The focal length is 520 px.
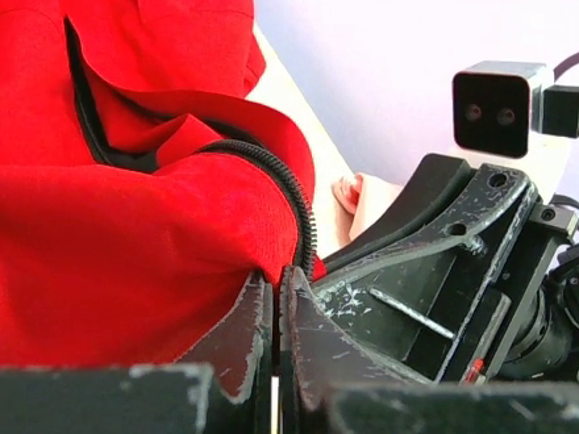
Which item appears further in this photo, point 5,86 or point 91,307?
point 5,86

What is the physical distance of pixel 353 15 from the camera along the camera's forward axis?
2.228ft

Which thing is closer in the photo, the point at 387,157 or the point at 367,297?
the point at 367,297

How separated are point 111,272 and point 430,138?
591 mm

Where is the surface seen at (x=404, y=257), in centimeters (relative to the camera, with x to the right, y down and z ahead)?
(4.2, 1.5, 19.0)

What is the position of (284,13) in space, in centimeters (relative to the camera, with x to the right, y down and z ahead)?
(-0.7, -28.6, 71.9)

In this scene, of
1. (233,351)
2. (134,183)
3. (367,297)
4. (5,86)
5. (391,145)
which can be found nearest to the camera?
(233,351)

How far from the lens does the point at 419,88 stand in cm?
66.6

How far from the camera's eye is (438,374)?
0.20 meters

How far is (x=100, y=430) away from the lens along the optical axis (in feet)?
0.10

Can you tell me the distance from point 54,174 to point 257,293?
70 mm

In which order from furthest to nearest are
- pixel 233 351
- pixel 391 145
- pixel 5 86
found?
1. pixel 391 145
2. pixel 5 86
3. pixel 233 351

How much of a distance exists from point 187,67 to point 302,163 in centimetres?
15.8

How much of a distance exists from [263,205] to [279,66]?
0.58 meters

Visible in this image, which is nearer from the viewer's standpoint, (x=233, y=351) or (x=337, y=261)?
(x=233, y=351)

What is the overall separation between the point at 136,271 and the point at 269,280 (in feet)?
0.13

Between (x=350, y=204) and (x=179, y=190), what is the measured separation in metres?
0.49

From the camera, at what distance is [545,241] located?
0.22 m

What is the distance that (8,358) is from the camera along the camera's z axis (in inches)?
5.98

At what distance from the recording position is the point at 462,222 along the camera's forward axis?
0.20 metres

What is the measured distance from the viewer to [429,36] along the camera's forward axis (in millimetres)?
644

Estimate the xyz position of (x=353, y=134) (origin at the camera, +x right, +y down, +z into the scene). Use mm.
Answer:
(89, -115, 720)

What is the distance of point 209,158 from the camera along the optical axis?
0.15 metres
